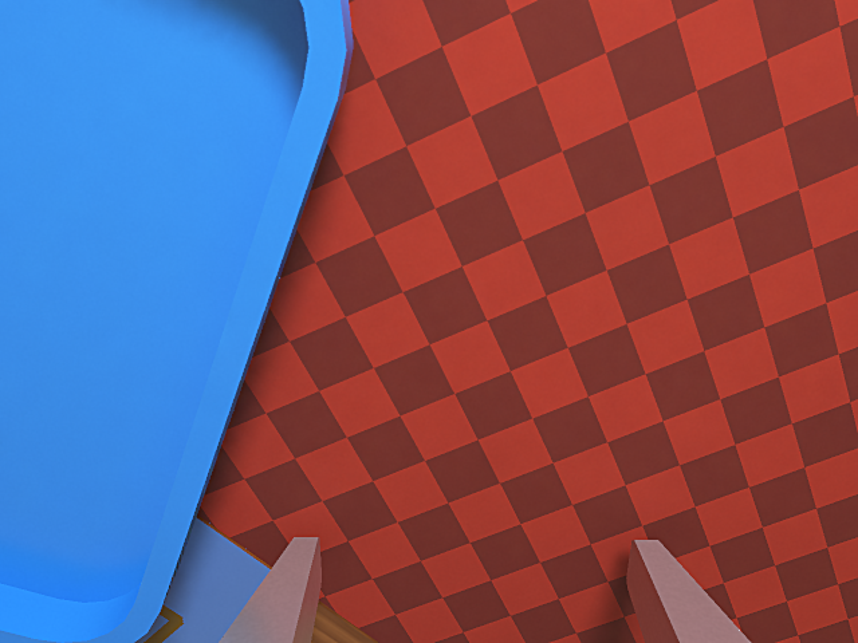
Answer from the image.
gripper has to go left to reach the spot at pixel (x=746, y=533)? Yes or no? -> No.
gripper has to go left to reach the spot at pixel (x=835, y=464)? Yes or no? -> No.
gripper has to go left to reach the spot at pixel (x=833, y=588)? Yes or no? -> No.
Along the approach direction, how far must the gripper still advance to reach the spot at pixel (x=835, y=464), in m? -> I'd say 0.005 m.
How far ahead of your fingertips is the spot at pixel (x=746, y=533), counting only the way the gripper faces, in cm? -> 0.5 cm ahead.
